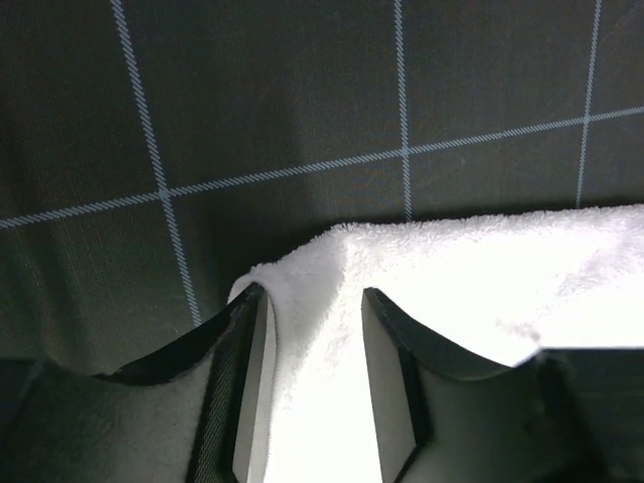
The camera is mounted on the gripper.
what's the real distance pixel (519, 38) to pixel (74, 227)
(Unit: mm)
204

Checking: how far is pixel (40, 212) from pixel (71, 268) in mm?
23

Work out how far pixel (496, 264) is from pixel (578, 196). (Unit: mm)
80

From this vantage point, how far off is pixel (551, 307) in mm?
199

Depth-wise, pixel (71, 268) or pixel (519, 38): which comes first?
pixel (71, 268)

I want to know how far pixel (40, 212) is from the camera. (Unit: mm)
138

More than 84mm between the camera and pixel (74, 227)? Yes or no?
Yes.

